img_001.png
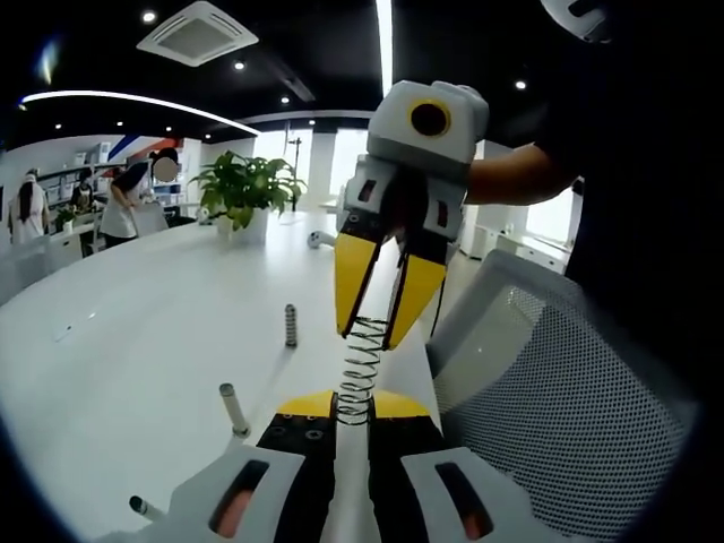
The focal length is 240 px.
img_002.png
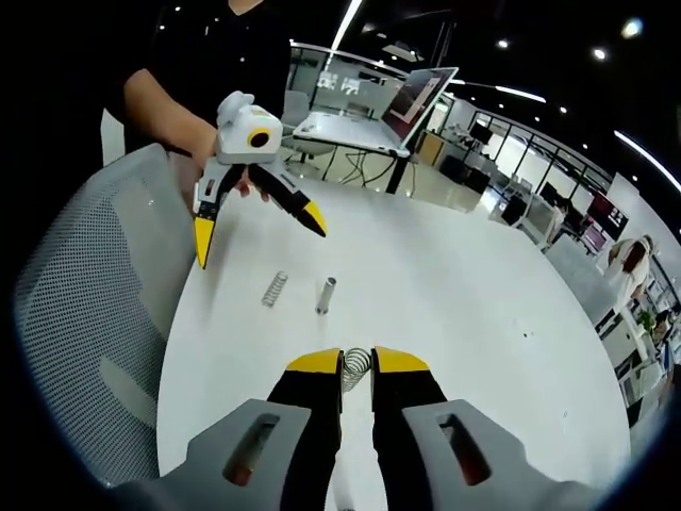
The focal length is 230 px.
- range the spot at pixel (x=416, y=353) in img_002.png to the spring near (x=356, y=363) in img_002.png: 187 millimeters
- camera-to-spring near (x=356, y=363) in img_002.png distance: 115 millimeters
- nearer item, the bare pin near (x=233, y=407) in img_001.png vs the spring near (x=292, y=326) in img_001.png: the bare pin
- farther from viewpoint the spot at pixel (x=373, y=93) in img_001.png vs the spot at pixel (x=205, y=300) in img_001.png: the spot at pixel (x=373, y=93) in img_001.png
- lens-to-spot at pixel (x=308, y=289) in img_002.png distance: 302 millimeters
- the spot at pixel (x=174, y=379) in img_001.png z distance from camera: 190 millimeters
